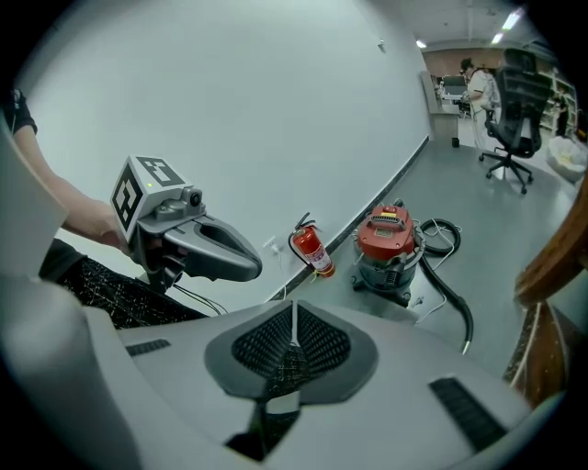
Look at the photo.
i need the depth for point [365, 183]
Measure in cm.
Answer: ~94.4 centimetres.
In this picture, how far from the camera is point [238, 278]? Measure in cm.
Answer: ~12.8 centimetres.
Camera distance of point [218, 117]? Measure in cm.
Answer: ~42.0 centimetres.
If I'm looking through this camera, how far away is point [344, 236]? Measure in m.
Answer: ~1.028 metres.
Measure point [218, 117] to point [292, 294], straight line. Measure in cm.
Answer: ~110.9 centimetres.
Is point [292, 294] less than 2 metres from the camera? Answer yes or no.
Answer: Yes.
